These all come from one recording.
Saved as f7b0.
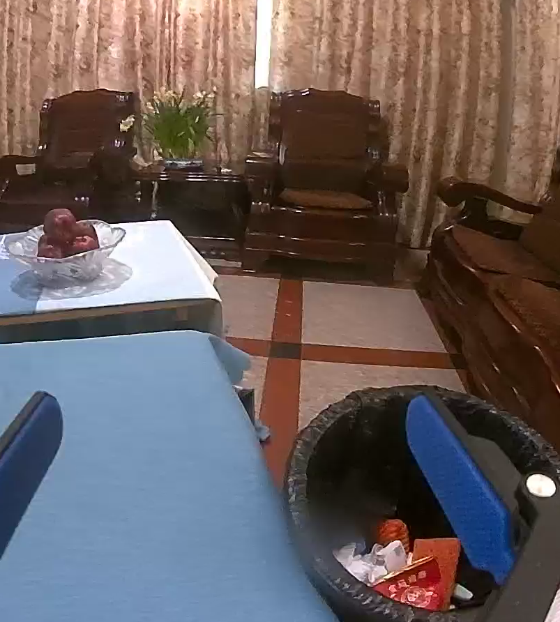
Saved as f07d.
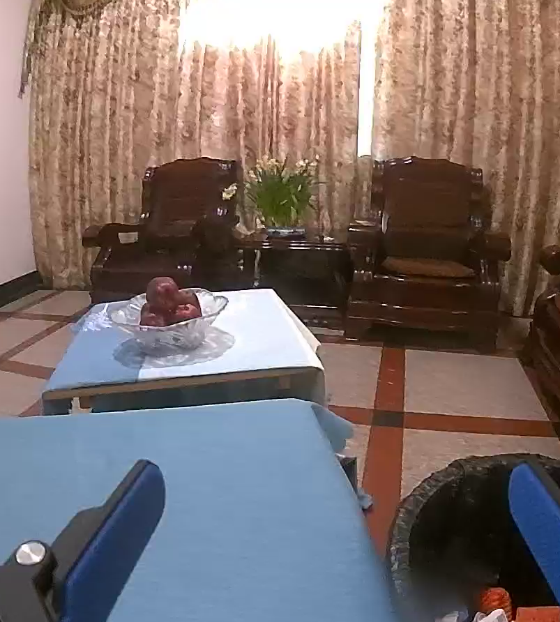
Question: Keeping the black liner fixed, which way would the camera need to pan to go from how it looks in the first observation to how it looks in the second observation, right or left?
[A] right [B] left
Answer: B

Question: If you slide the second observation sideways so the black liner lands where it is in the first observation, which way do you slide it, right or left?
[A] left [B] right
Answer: A

